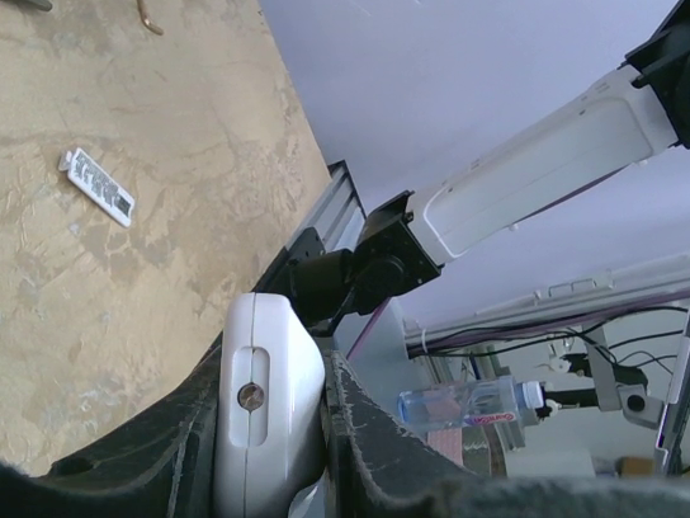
Measured from the camera, the spot at pixel (312, 433) is 10.3cm away.
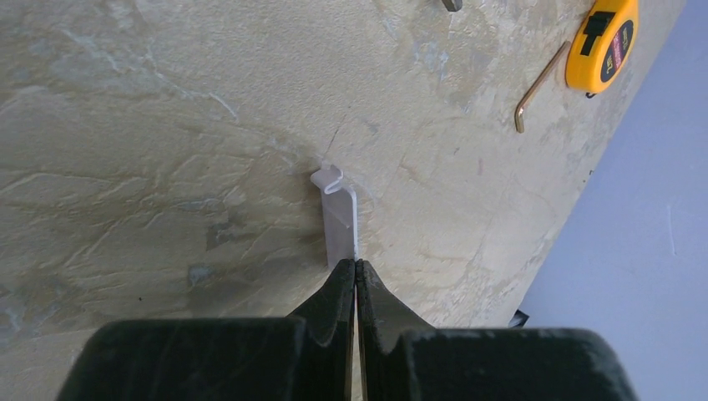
Measured from the camera, the spot at pixel (669, 27) is 38.0cm away.
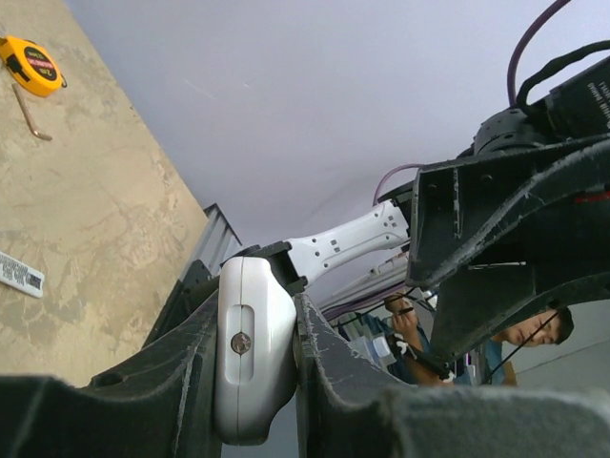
Measured from the camera, the spot at pixel (503, 164) is 23.0cm away.
